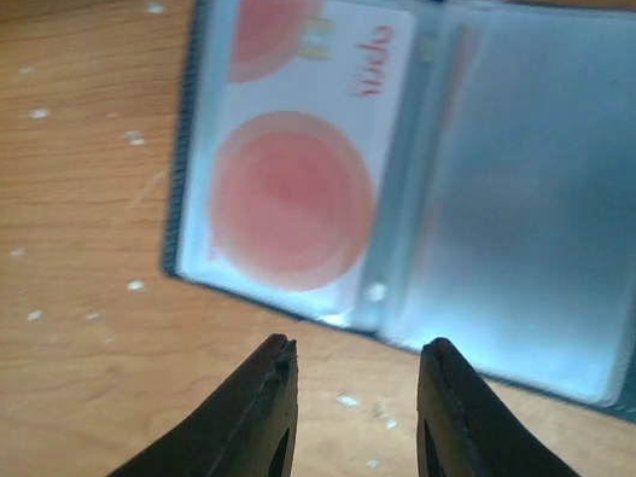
How much should the claw move across and up or down to aim at the card holder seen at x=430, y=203? Tell me briefly.
That's 18 millimetres right and 13 millimetres up.

how far forward must the claw go to be level with the card holder
Tell me briefly.
That'd be 42 millimetres.

